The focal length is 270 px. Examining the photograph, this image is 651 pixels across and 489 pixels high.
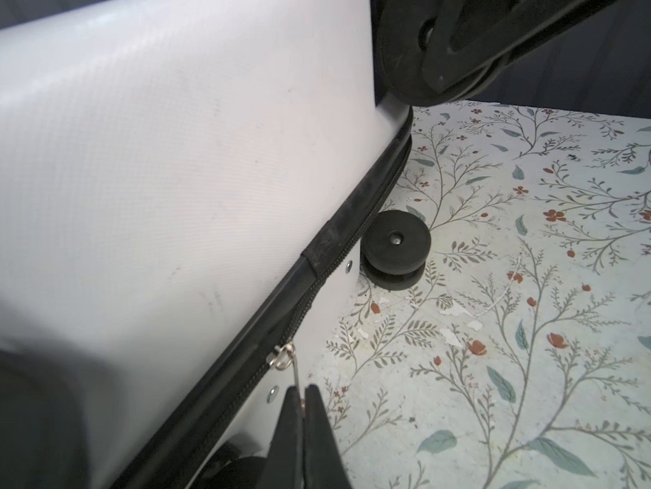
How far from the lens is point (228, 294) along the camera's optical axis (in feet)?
0.307

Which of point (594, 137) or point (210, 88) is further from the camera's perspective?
point (594, 137)

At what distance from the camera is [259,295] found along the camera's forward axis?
0.108 metres

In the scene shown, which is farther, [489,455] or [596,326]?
[596,326]

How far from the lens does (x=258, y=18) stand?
78 millimetres

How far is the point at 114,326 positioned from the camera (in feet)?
0.209

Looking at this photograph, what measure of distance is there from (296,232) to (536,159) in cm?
39.5

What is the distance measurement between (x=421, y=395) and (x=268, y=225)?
171 mm

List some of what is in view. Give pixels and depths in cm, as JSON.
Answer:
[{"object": "luggage", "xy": [123, 169], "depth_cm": 5.8}, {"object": "table", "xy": [587, 381], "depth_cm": 20.1}]

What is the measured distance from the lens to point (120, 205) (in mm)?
59

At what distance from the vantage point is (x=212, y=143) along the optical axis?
0.246 ft

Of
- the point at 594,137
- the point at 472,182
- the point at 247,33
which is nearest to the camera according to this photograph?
the point at 247,33

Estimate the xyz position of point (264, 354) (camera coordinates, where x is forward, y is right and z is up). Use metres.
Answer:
(0.109, -0.025, -0.042)

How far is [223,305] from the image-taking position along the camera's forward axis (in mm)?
93

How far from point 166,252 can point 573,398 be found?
257mm

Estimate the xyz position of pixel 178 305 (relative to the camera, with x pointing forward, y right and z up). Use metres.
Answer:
(0.077, -0.044, -0.017)

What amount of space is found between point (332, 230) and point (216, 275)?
0.216 ft

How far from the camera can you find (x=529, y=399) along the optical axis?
0.643 feet
